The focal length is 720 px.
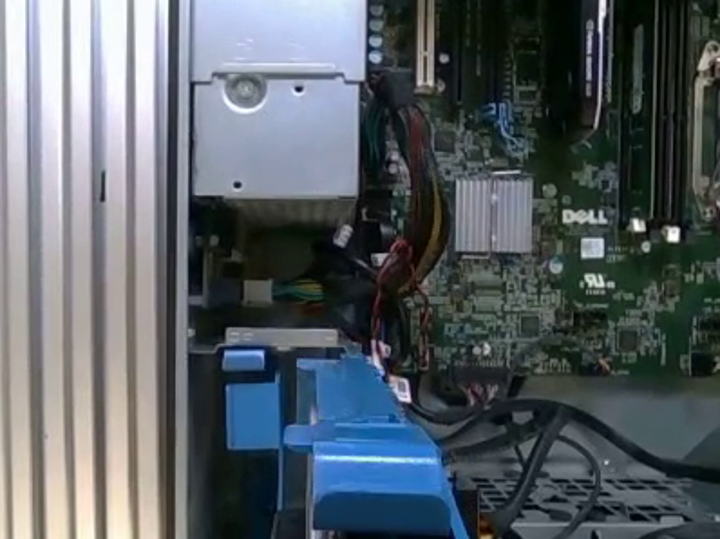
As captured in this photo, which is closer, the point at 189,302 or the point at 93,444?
the point at 189,302

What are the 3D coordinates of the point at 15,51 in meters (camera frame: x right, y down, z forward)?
(-0.207, -0.131, 0.421)

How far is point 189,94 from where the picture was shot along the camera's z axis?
0.878ft

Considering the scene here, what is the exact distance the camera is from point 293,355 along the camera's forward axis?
0.282 metres

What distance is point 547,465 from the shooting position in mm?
435

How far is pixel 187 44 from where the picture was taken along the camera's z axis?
0.879 feet

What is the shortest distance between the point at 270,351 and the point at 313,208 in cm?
6.3

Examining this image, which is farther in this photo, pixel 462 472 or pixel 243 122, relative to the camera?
pixel 462 472

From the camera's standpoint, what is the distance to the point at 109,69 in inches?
16.87

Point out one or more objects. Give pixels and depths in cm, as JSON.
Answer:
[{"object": "perforated cage", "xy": [568, 501], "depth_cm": 37.9}]

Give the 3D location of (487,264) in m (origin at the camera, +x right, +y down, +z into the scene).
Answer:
(0.073, -0.002, 0.424)

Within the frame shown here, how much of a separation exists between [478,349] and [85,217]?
0.246 metres

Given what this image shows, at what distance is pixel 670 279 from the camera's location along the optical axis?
43.4 cm

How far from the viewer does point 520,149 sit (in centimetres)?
42.7

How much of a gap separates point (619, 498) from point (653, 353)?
0.093 m

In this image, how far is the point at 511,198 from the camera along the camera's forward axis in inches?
16.55

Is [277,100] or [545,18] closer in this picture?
[277,100]

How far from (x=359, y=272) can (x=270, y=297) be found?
50mm
